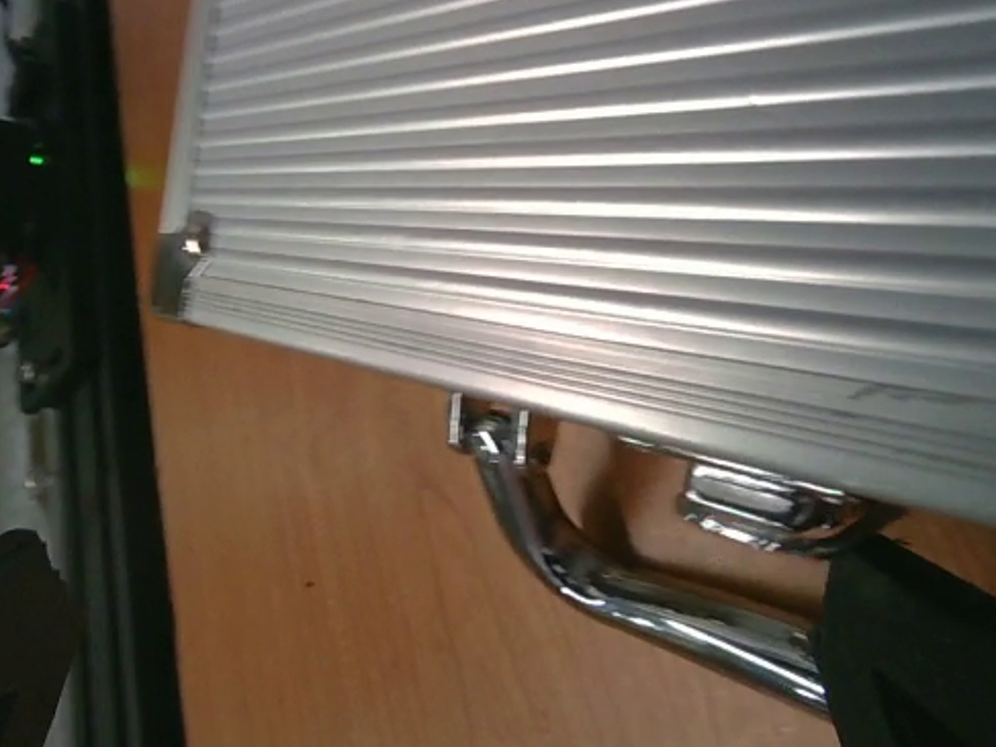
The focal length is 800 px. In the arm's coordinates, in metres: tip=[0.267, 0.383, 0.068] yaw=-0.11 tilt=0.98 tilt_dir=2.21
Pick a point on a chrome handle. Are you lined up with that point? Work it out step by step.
Chrome handle: at (759, 649)
Where the gripper would land if lowered straight down: (679, 543)
Gap right in the picture ~ 0.015 m
Gap up in the picture ~ -0.013 m
Picture right, in the arm's axes = (cos(yaw), sin(yaw)) = (cos(-0.11), sin(-0.11)) = (0.994, -0.110)
Picture up, in the arm's axes = (-sin(yaw), cos(yaw)) = (0.110, 0.994)
Move = gap right * picture right + gap up * picture up = 0.015 * (0.994, -0.110) + (-0.013) * (0.110, 0.994) = (0.013, -0.015) m
Target = tip + move = (0.267, 0.383) + (0.013, -0.015) = (0.280, 0.368) m
Length of the move = sqrt(0.013**2 + (-0.015)**2) = 0.01985 m
Lined up (within 0.02 m)? 0.01985 < 0.02, so yes
